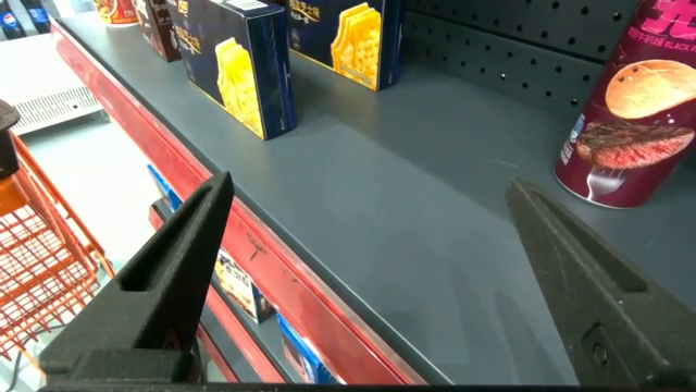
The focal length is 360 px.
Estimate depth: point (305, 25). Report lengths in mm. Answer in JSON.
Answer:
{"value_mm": 448}
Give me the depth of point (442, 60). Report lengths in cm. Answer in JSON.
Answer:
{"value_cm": 43.7}
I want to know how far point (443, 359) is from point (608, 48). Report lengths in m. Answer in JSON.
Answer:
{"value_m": 0.308}
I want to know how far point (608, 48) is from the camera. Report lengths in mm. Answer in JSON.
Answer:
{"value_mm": 316}
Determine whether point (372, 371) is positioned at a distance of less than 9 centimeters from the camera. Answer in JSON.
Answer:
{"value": false}
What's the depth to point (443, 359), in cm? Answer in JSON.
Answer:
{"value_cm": 19.7}
